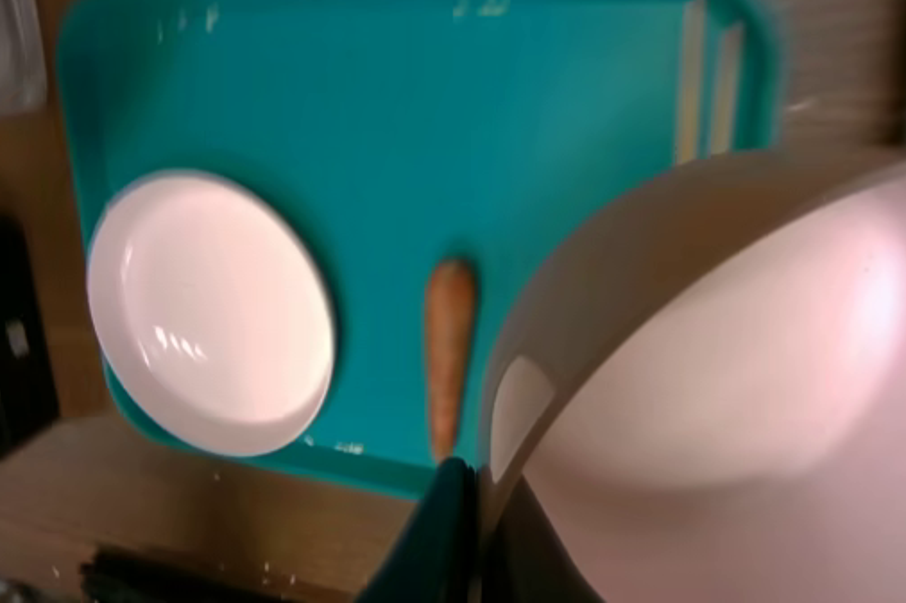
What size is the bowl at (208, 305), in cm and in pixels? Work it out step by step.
Actual span: about 18.5 cm
Opposite edges: (107, 210), (313, 416)
Apparent span = sqrt((313 - 107)^2 + (416 - 210)^2) = 291 px
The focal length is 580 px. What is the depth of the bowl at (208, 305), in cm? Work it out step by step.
Depth = focal length * actual span / apparent span = 580 * 18.5 / 291 = 36.9 cm
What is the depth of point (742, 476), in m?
0.14
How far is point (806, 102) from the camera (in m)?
0.27
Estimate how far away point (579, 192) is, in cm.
30.1
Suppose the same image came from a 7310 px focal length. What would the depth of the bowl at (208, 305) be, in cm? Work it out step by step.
Depth = focal length * actual span / apparent span = 7310 * 18.5 / 291 = 464.7 cm
